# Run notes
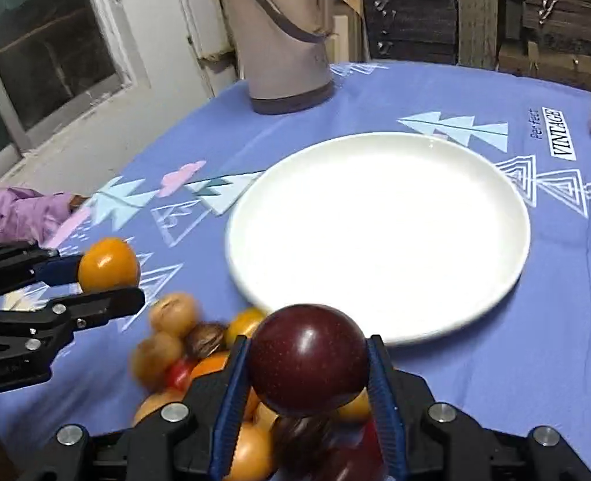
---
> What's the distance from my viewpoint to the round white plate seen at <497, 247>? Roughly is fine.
26 centimeters.
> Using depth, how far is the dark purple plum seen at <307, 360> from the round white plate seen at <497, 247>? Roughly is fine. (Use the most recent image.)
23 centimeters.
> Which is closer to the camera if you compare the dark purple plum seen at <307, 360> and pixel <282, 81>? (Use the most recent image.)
The dark purple plum seen at <307, 360>.
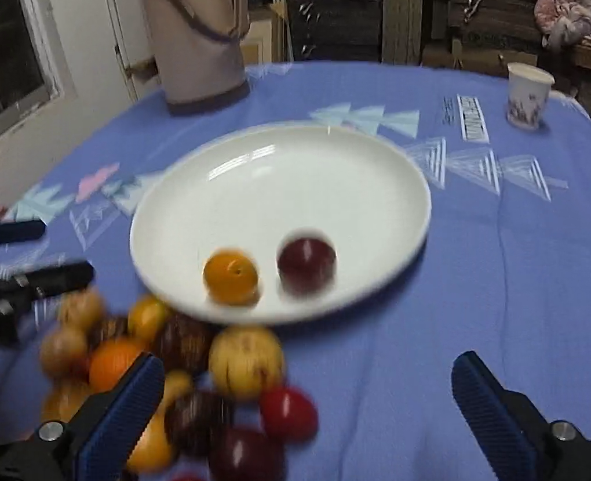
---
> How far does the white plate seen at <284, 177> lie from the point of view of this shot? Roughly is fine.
36 centimeters.
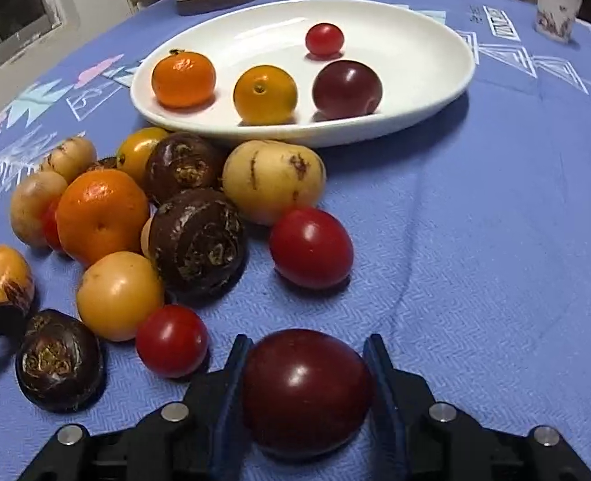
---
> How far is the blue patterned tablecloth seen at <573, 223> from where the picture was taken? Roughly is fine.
15 centimeters.
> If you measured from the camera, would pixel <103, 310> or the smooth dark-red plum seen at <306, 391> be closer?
The smooth dark-red plum seen at <306, 391>.
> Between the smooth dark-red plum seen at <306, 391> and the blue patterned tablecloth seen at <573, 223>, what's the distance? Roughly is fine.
16 centimeters.
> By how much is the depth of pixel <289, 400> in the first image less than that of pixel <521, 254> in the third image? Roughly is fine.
4 centimeters.
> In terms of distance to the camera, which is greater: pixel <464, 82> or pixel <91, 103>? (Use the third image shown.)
Pixel <91, 103>.
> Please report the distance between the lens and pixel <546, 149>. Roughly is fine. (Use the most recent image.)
19 centimeters.
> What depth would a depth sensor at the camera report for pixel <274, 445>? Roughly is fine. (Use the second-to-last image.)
16 centimeters.
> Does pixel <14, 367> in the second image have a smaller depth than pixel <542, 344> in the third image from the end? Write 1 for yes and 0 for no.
0
